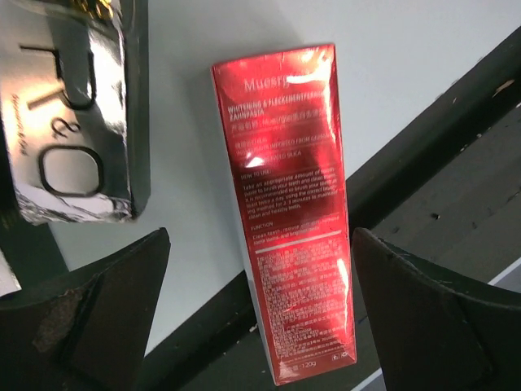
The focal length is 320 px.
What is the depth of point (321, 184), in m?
0.160
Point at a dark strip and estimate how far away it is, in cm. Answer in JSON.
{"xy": [440, 163], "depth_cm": 21.5}
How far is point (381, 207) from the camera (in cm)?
22.1
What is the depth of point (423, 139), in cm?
20.8
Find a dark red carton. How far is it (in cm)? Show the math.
Position in the image: (289, 212)
Edge pixels: (242, 225), (347, 206)
Size in pixels = √((347 − 242)² + (225 − 206)²) = 107 px
True size ≈ 5.6 cm
Distance = focal length × true size ÷ size in pixels = 320 × 5.6 ÷ 107 = 16.7 cm
